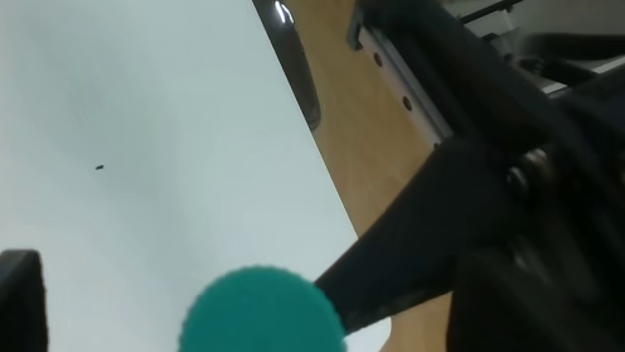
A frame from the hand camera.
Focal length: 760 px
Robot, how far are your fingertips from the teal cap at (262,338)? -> 2.6 cm.
